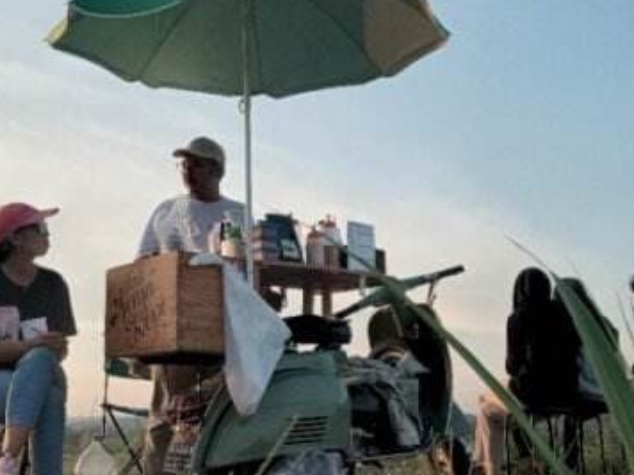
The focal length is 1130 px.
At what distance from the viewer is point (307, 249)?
5.89 meters

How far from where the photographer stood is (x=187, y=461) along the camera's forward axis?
4.77m

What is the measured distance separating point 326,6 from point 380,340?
1743 mm

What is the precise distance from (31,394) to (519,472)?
3.67 metres

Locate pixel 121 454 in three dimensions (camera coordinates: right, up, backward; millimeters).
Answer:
(-950, -1058, -5453)

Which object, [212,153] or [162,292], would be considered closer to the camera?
[162,292]

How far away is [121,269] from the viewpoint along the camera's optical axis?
4.78 m

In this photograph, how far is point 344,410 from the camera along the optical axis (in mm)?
4449

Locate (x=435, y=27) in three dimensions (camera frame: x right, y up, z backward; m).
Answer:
(0.59, 1.06, -5.69)

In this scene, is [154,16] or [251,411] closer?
[251,411]

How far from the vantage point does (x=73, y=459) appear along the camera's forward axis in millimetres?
6012

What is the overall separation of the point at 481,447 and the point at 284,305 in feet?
5.26

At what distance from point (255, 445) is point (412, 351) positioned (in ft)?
3.74

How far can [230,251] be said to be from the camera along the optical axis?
5.25 meters

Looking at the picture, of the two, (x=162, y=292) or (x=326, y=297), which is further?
(x=326, y=297)

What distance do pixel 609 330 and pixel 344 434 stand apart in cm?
322

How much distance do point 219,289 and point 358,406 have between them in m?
0.84

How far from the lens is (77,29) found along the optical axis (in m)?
5.60

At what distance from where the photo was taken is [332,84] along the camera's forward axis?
6267 millimetres

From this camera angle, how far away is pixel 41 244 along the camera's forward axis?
474cm

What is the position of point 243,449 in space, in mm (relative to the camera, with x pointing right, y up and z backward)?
(-288, -824, -4369)
